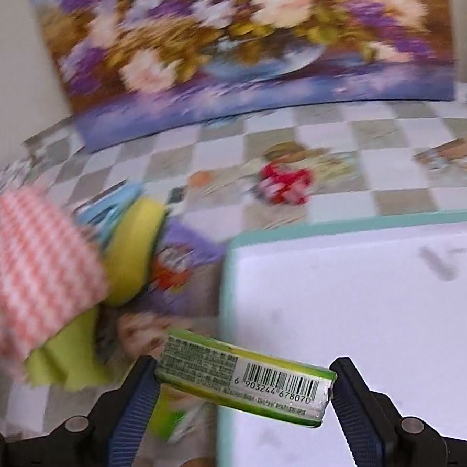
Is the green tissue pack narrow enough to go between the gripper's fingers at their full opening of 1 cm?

nope

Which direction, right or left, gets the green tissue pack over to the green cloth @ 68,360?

left

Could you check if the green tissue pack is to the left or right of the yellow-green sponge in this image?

right

